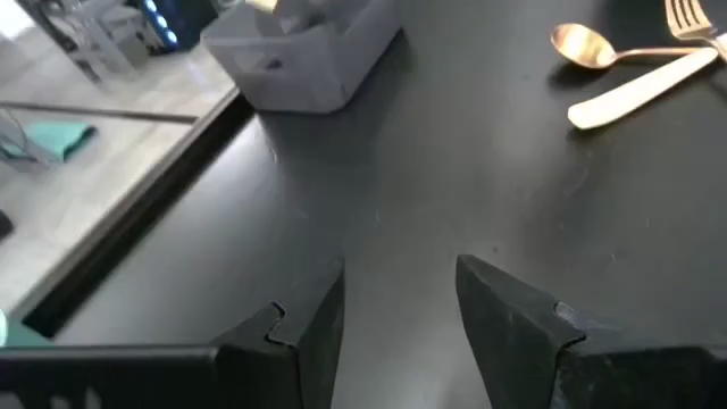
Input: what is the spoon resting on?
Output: the dark tabletop
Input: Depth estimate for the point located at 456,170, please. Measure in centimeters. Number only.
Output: 27
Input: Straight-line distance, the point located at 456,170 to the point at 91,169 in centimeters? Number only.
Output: 260
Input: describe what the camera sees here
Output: A wrist camera view of a dark tabletop with black gripper fingers in front, a grey plastic bin at upper left, gold-toned cutlery at upper right, and a blurry floor beyond the table edge.
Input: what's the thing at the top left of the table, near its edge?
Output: a grey plastic bin
